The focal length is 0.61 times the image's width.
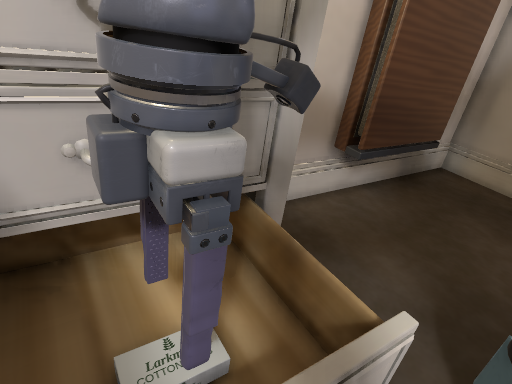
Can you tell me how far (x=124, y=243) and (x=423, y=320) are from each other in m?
0.587

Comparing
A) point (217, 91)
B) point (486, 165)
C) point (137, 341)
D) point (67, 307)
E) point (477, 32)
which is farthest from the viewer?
point (486, 165)

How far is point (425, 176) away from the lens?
1.345 metres

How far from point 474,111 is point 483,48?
0.248m

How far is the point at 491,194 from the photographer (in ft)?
4.169

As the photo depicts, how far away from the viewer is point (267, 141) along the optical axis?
13.65 inches

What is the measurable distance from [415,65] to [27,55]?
3.031ft

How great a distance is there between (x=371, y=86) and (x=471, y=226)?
55.8cm

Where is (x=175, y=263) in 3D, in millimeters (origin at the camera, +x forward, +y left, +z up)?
(392, 100, -89)

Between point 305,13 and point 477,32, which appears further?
point 477,32

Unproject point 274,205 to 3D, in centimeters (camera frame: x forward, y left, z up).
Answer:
(40.5, -2.4, -1.7)

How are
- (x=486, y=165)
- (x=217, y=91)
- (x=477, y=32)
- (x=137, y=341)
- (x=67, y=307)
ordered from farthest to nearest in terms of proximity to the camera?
1. (x=486, y=165)
2. (x=477, y=32)
3. (x=67, y=307)
4. (x=137, y=341)
5. (x=217, y=91)

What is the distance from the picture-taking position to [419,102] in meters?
0.965

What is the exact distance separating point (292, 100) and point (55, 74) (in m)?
0.165

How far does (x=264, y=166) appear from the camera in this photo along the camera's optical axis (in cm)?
36.6

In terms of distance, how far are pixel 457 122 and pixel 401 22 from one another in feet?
2.707

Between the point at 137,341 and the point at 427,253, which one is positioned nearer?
the point at 137,341

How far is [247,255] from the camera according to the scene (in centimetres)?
41.8

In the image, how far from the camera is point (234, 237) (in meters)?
0.442

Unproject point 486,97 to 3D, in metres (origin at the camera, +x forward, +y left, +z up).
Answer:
(1.295, -0.943, 0.386)

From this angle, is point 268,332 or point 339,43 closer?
point 268,332

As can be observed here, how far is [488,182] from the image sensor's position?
132.2cm

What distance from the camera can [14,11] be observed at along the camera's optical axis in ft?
0.635
